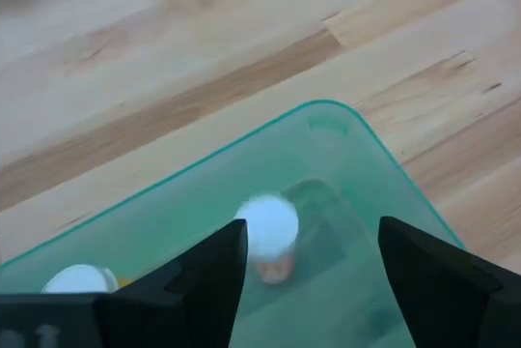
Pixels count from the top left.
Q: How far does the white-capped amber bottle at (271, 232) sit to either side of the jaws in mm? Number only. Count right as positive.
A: -15
